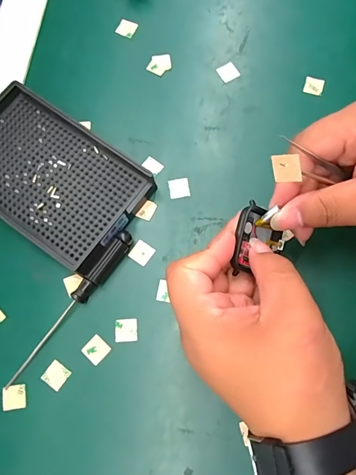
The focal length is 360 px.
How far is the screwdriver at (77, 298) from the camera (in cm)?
25.7
